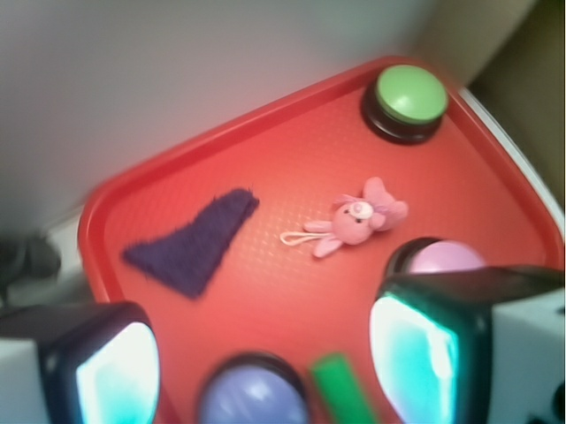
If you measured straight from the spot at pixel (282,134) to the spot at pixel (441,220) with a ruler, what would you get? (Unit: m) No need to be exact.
0.20

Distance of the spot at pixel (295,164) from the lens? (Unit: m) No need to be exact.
0.33

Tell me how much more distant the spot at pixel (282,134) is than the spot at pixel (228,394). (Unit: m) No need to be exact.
0.13

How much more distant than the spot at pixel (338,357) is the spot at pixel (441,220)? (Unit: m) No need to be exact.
0.07

